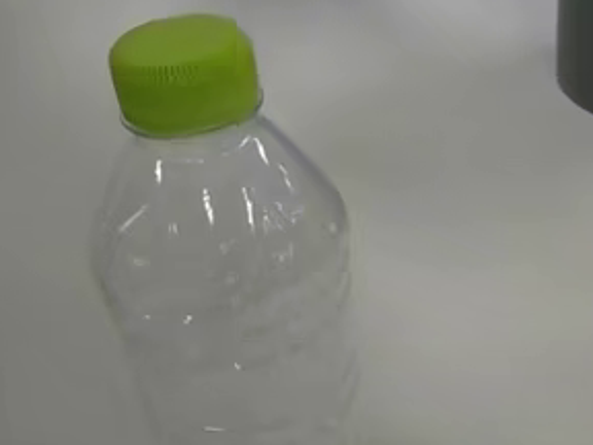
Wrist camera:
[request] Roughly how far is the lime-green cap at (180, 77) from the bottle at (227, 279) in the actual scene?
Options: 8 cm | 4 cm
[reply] 4 cm
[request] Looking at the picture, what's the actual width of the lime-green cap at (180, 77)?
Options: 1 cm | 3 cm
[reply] 3 cm
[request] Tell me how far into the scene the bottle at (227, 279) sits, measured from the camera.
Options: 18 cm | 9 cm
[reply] 18 cm
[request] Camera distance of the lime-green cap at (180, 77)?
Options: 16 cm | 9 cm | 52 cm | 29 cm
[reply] 16 cm
